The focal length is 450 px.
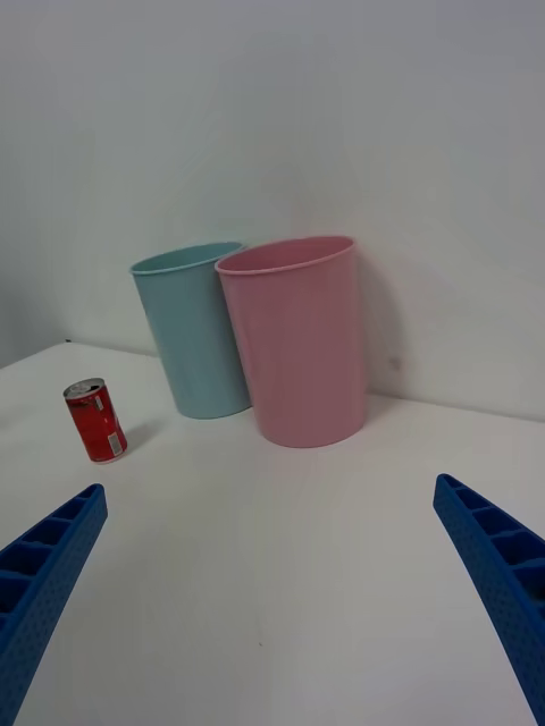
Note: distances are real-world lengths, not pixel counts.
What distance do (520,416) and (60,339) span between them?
1.020m

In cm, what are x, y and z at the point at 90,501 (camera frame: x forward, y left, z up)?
(13.8, 5.5, -4.2)

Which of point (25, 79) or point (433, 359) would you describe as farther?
point (25, 79)

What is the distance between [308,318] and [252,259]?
16.2 centimetres

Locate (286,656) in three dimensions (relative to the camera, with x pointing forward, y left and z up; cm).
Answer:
(31.5, -1.3, -20.7)

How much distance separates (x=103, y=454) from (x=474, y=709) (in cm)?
47.1

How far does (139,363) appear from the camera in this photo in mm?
901

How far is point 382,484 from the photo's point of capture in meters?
0.456

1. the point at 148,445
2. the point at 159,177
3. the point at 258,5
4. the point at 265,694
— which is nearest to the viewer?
the point at 265,694

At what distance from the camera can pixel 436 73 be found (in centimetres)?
42.2

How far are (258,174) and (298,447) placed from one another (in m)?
0.361

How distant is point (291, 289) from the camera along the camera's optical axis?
44.7cm

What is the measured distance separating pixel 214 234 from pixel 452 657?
594mm

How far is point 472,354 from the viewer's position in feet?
1.721

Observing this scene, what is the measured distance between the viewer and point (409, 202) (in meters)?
0.491

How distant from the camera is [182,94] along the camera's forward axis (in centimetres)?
60.4

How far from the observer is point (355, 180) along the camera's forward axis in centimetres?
51.8

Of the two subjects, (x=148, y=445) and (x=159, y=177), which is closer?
(x=148, y=445)

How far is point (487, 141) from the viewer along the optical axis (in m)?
0.423

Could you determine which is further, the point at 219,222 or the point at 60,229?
the point at 60,229

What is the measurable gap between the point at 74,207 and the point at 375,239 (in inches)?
24.55

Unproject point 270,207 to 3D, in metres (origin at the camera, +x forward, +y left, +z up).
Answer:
(0.600, -0.004, 0.215)

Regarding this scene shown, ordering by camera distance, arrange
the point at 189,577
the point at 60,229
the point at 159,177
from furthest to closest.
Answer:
the point at 60,229, the point at 159,177, the point at 189,577
